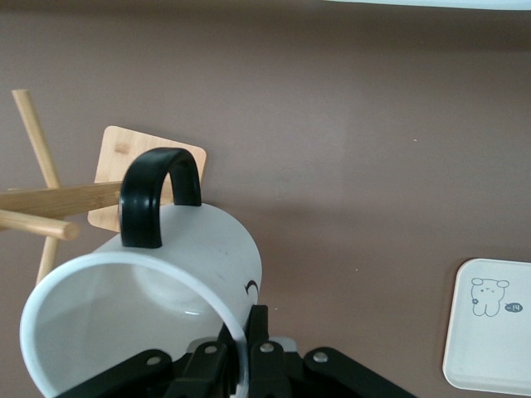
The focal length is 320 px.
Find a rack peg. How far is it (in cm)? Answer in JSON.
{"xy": [51, 225], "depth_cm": 17.5}
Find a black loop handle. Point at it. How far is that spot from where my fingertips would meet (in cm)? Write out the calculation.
Where the fingertips would meet: pixel (247, 324), depth ≈ 16.4 cm
Black loop handle: pixel (157, 194), depth ≈ 12.3 cm
Ahead = object depth - fingertip depth = 12.3 - 16.4 = -4.1 cm
Right of the fingertips ≈ -3.2 cm
Down from the fingertips ≈ -6.5 cm
Distance = sqrt(ahead^2 + right^2 + down^2) = sqrt((-4.1)^2 + (-3.2)^2 + (-6.5)^2) = 8.3 cm
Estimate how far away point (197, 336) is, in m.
0.205
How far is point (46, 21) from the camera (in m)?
0.479
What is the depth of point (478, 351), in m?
0.520
